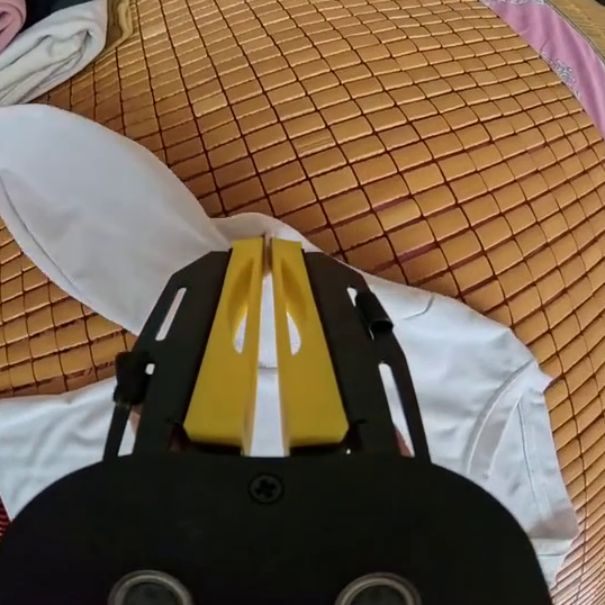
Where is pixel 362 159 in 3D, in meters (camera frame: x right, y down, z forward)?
(0.057, -0.127, 0.262)

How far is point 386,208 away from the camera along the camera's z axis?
25.6cm

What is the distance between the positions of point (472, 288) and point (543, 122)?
23.5 cm

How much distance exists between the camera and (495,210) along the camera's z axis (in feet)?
0.846

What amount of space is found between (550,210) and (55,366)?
513 mm

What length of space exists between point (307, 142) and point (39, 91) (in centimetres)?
37.2

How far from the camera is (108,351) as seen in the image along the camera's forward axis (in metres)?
0.248

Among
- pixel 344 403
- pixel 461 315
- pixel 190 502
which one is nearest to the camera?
pixel 190 502

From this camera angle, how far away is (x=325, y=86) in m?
0.270

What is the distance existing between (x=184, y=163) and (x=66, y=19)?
9.32 inches

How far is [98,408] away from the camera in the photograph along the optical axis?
24.3 centimetres

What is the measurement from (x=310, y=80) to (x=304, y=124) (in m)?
0.060

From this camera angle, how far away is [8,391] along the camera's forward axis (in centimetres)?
24.3

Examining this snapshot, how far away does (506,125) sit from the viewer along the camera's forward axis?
0.875ft

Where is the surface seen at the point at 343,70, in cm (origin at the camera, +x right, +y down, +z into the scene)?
(5.0, -24.0, 27.3)

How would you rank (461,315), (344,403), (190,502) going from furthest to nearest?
(461,315) > (344,403) > (190,502)

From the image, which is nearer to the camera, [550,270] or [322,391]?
[322,391]

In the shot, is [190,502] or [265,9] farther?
[265,9]

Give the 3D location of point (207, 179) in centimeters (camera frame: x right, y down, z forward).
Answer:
(-8.6, -11.0, 26.1)

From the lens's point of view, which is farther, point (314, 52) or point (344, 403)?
point (314, 52)

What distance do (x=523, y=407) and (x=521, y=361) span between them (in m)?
0.044

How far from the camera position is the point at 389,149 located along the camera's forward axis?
0.860 feet

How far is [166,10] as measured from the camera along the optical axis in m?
0.289
